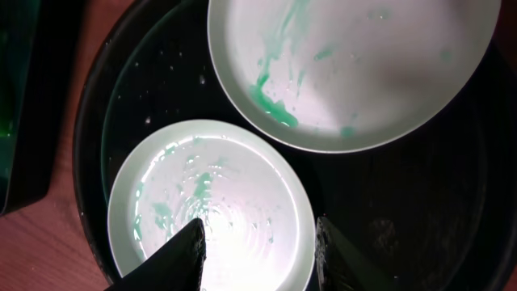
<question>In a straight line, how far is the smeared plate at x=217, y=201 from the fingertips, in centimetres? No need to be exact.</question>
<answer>14 cm</answer>
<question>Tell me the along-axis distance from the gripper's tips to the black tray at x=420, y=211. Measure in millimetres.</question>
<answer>83 mm</answer>
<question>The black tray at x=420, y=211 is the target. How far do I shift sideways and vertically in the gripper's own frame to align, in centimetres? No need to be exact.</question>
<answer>12 cm to the right, 5 cm down</answer>
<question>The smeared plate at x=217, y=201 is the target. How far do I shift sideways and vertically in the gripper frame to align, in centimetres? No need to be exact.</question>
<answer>3 cm to the left, 7 cm down</answer>
